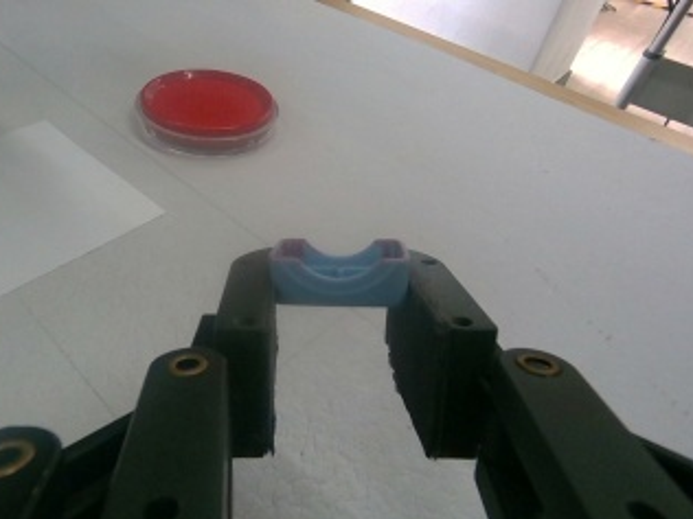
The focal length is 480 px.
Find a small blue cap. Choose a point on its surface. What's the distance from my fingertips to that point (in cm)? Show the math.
Where the fingertips would meet: pixel (328, 290), depth ≈ 11.2 cm
Small blue cap: pixel (338, 272), depth ≈ 8.2 cm
Forward = object depth − fingertip depth = 8.2 − 11.2 = -3.0 cm
Right of the fingertips ≈ -0.1 cm
Down from the fingertips ≈ -0.5 cm
Distance = √(forward² + right² + down²) = √((-3.0)² + (-0.1)² + (-0.5)²) = 3.0 cm
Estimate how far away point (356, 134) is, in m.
0.29
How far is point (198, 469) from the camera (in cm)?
4.6
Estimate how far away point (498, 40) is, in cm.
149.4
